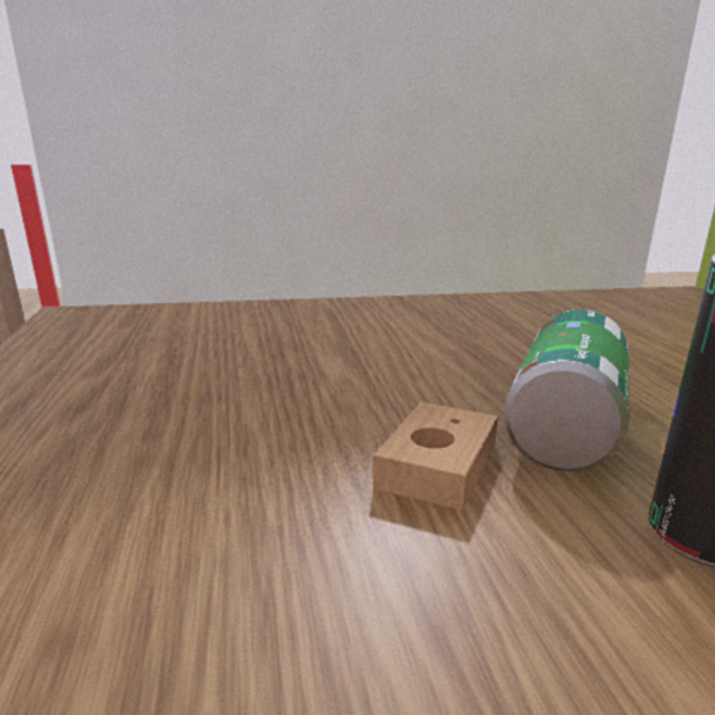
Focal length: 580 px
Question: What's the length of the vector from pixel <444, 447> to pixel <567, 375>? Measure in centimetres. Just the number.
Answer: 8.0

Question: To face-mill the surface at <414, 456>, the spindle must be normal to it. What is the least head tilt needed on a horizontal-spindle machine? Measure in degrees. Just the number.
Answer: 89

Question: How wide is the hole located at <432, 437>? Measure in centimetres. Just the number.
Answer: 2.5

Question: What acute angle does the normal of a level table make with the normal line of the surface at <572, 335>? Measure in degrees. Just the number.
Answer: 8

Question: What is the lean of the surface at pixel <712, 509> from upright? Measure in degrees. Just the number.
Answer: 0

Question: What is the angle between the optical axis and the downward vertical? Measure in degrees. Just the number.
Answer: 70

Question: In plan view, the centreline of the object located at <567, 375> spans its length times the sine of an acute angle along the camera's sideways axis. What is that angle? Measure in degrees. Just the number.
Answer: 24

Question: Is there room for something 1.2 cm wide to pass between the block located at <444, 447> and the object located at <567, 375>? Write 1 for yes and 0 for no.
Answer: 0

